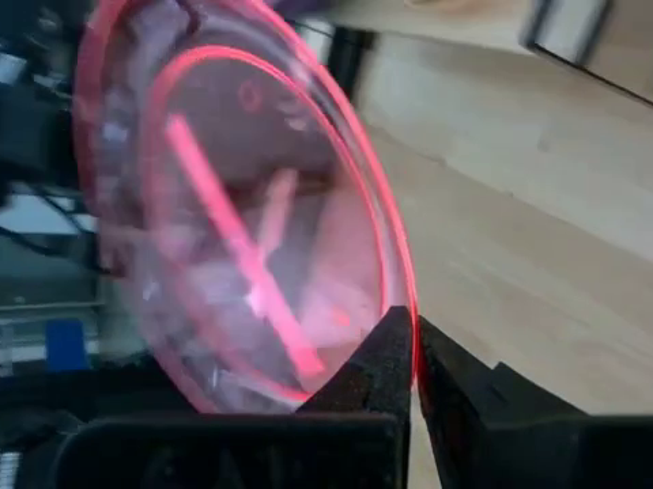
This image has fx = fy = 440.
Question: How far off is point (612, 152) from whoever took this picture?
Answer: ~32.4 centimeters

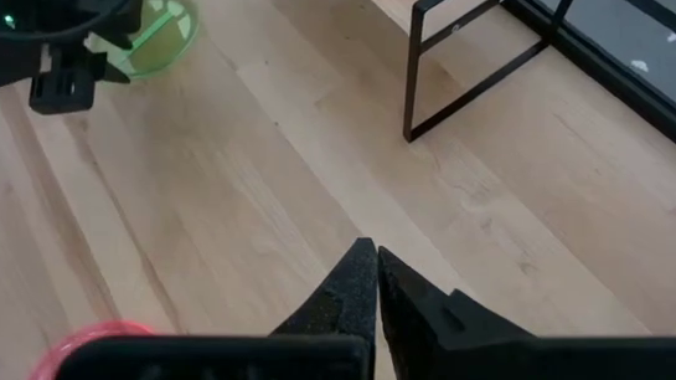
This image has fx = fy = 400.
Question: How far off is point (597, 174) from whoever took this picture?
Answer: ~39.5 centimeters

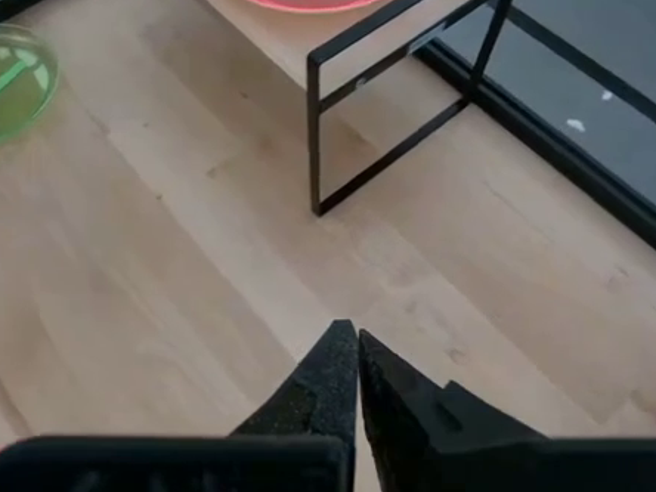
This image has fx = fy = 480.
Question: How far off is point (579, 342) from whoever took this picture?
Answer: ~39.4 centimeters

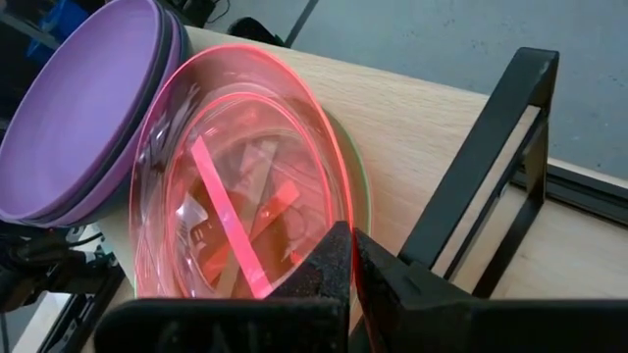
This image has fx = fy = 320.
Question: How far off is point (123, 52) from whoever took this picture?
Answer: ~25.2 centimeters

